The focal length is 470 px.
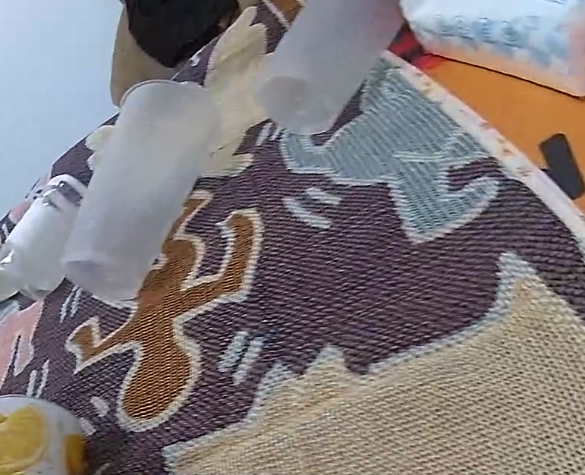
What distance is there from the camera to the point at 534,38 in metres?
0.22

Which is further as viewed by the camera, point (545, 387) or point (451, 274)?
point (451, 274)

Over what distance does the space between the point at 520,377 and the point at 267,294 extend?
13.1 cm

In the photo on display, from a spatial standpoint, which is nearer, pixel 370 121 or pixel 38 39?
pixel 370 121

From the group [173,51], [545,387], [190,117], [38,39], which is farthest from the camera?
[38,39]

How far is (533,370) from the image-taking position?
13.6 cm

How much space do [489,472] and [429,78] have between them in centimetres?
25.3

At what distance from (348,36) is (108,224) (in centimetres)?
20.7

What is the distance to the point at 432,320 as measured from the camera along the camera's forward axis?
172 millimetres

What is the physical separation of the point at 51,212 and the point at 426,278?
0.32 metres

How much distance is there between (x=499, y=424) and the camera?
0.428 feet

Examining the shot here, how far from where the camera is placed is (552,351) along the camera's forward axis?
0.14m

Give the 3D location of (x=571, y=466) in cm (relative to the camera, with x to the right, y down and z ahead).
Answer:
(8.7, 5.9, 10.9)

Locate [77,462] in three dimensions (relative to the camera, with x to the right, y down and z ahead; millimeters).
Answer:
(-102, 105, 186)

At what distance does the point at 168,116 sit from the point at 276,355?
0.20 meters

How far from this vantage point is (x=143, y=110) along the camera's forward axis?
332 millimetres

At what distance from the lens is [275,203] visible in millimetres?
285

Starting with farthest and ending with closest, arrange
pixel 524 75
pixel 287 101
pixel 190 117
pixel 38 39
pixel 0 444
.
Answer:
pixel 38 39
pixel 190 117
pixel 287 101
pixel 524 75
pixel 0 444

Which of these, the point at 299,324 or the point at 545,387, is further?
the point at 299,324

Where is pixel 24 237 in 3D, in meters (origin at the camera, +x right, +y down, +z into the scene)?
(-0.224, -0.010, 0.352)

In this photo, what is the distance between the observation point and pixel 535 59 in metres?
0.23

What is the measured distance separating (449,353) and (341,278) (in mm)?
68

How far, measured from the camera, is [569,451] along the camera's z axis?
0.11 m
